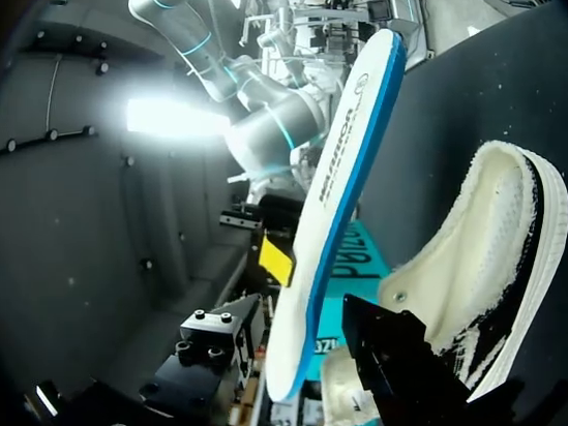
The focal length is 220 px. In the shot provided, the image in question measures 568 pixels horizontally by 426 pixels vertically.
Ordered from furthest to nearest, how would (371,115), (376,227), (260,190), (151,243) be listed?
(151,243), (376,227), (260,190), (371,115)

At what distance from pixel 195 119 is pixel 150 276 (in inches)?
86.06

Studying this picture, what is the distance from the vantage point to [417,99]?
255mm

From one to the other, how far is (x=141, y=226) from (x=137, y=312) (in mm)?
1162

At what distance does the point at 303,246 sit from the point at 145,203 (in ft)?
9.855

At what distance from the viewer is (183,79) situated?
2.536 meters

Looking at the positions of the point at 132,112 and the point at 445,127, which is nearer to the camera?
the point at 445,127

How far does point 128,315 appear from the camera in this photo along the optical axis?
6.744 ft

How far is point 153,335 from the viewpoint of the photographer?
7.266 feet

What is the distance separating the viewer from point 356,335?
0.079m

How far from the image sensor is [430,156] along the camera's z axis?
0.772ft

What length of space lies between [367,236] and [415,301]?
0.443 m

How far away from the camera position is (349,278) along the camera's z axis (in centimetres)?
37.9

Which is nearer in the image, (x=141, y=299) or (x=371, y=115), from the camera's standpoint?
(x=371, y=115)

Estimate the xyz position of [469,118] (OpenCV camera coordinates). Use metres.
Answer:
(0.180, -0.098, 0.143)

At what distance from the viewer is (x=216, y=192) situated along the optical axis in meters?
4.548

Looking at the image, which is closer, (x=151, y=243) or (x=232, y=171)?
(x=151, y=243)

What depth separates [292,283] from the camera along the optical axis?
5.42 inches

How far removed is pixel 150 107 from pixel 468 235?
2188 millimetres

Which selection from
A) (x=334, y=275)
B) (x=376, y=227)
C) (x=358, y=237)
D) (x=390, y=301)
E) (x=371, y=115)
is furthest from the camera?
(x=358, y=237)

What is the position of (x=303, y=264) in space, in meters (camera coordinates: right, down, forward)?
(0.010, 0.027, 0.114)

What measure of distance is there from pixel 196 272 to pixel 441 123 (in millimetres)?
4248

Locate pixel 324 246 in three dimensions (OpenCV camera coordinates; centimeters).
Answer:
(1.5, 1.3, 8.1)
